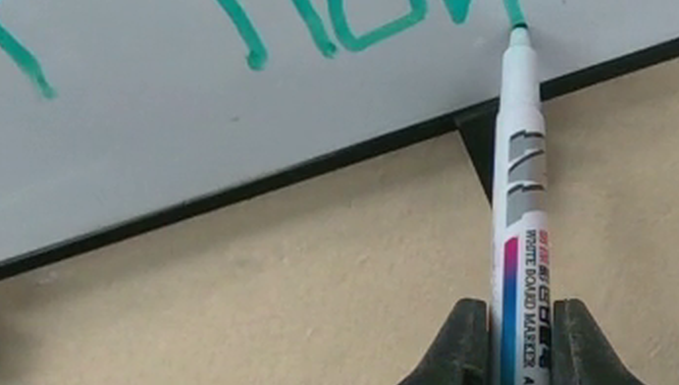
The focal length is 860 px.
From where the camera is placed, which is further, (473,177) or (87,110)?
(473,177)

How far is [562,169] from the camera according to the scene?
0.757ft

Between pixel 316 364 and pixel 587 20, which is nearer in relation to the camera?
pixel 587 20

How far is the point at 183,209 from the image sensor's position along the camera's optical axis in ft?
0.736

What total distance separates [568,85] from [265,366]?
11.2 cm

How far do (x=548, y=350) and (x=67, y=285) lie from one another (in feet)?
0.552

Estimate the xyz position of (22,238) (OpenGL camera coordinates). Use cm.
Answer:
(-7.4, -1.1, -22.6)

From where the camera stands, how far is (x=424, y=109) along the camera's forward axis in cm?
20.8

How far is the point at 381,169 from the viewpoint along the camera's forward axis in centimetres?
24.1

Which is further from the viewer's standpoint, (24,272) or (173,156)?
(24,272)

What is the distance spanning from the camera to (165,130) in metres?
0.206

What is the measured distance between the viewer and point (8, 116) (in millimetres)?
199

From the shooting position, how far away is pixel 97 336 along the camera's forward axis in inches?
9.98

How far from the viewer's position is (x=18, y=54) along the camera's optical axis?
7.40 inches

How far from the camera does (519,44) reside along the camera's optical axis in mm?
188

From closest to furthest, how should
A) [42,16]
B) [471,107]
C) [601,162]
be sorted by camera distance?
[42,16]
[471,107]
[601,162]

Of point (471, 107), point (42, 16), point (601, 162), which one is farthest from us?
point (601, 162)

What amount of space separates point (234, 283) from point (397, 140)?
0.066 meters

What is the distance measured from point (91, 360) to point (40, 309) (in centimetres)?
2.0

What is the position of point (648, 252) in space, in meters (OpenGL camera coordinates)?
(0.084, -0.016, -0.223)

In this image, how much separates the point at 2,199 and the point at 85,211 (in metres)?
0.017

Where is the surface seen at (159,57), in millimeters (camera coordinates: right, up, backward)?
(-36, 28, -191)

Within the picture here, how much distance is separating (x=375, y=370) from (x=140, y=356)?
0.214 ft
